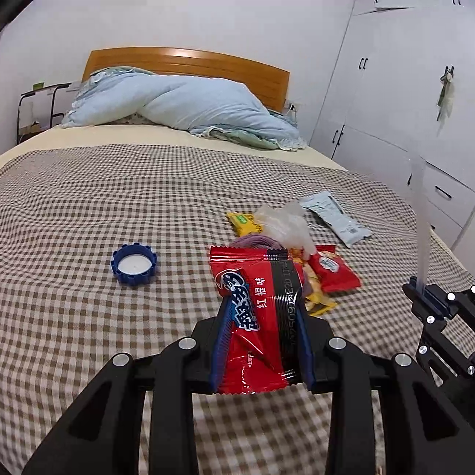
Prompt: width of the red wrapper at <335, 277>? Answer in a sentence.
Response: A gripper closing on the red wrapper at <335, 277> needs an opening of about 6.8 cm.

